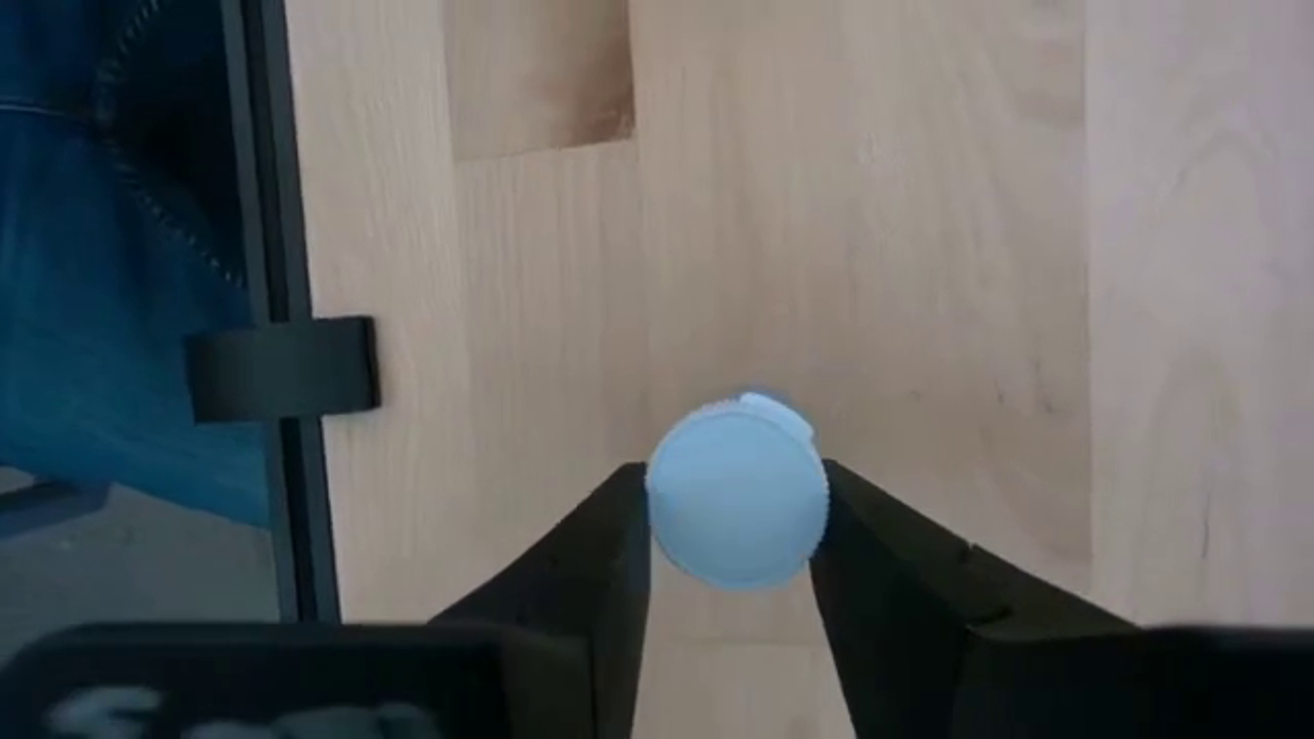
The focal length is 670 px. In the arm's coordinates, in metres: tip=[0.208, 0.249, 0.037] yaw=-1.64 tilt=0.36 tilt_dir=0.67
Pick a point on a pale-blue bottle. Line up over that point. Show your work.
Pale-blue bottle: pixel (738, 499)
Where the gripper would land: (724, 485)
Offset right in the image ≈ 0.005 m
Offset up in the image ≈ 0.002 m
Image right, in the arm's axes = (cos(yaw), sin(yaw)) = (cos(-1.64), sin(-1.64)) = (-0.069, -0.998)
Image up, in the arm's axes = (-sin(yaw), cos(yaw)) = (0.998, -0.069)
Move = offset right * image right + offset up * image up = 0.005 * (-0.069, -0.998) + 0.002 * (0.998, -0.069) = (0.002, -0.005) m
Target = tip + move = (0.208, 0.249) + (0.002, -0.005) = (0.210, 0.244) m
Distance to move = sqrt(0.002^2 + (-0.005)^2) = 0.005 m
Lined up before moving (within 0.02 m)? 0.005 < 0.02, so yes
